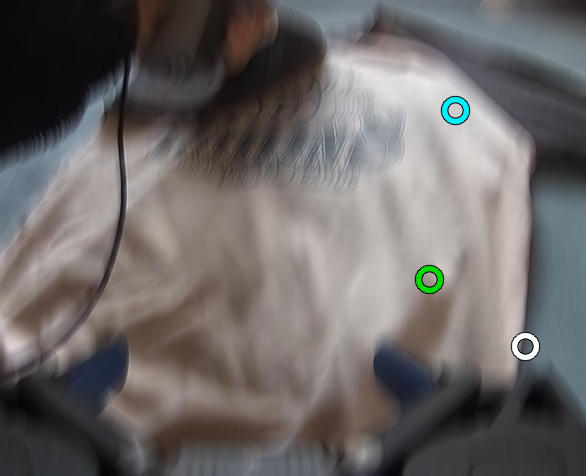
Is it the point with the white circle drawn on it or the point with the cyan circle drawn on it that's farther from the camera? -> The point with the cyan circle drawn on it.
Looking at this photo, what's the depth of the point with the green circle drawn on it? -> ~0.197 m.
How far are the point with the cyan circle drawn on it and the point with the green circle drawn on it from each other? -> ~0.171 m.
